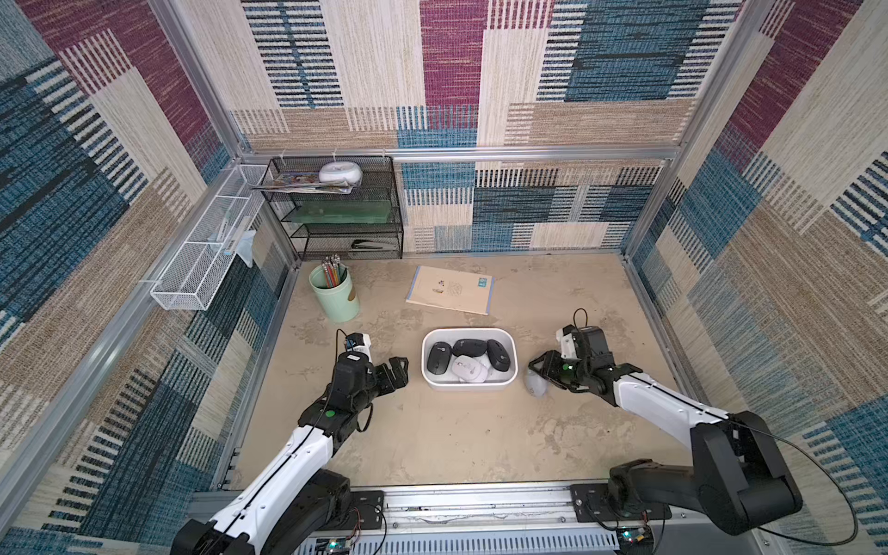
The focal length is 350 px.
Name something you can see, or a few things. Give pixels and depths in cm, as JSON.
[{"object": "black wire mesh shelf", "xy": [362, 224], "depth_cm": 95.0}, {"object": "beige open book", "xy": [432, 286], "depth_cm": 112.9}, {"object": "coloured pencils bunch", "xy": [334, 272], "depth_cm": 97.5}, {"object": "white oval device on shelf", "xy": [350, 172], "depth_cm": 89.4}, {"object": "magazine on shelf", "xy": [302, 182], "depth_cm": 93.4}]
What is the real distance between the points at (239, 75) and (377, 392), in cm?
78.3
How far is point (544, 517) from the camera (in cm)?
74.5
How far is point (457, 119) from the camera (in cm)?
89.7
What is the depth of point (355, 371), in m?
0.64
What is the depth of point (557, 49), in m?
0.78
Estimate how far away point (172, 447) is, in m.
0.72
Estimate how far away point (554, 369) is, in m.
0.81
